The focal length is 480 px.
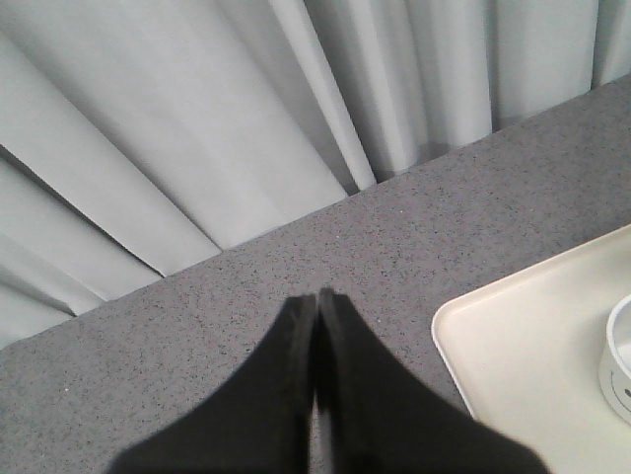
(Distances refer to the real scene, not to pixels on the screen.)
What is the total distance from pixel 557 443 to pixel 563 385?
0.051 metres

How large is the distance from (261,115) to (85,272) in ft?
1.016

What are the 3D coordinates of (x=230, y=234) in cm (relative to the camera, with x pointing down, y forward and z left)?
(2.7, 66.7, 11.9)

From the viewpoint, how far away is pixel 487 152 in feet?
2.081

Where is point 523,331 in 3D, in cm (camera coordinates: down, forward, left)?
(11.4, 47.9, -20.3)

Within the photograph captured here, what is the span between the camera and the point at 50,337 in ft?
2.227

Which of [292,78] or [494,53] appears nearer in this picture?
[292,78]

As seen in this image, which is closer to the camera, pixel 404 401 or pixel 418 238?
pixel 404 401

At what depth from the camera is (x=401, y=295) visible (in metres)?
0.546

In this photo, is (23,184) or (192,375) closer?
(23,184)

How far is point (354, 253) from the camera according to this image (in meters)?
0.603

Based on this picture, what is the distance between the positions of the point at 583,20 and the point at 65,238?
65.3cm

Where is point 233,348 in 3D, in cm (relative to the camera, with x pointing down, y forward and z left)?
(15.7, 57.4, 9.8)

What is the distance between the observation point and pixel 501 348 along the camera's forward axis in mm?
476

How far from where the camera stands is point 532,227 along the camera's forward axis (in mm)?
544

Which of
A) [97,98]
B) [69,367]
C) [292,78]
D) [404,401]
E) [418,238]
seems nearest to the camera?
[404,401]

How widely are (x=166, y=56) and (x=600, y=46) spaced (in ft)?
1.738

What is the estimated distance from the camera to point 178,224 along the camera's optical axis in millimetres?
612

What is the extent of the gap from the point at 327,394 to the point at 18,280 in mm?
659

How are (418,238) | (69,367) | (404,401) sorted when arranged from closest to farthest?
(404,401), (418,238), (69,367)

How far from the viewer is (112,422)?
1.846 ft

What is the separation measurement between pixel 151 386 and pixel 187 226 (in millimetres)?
196

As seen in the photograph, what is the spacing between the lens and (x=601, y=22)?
595 millimetres
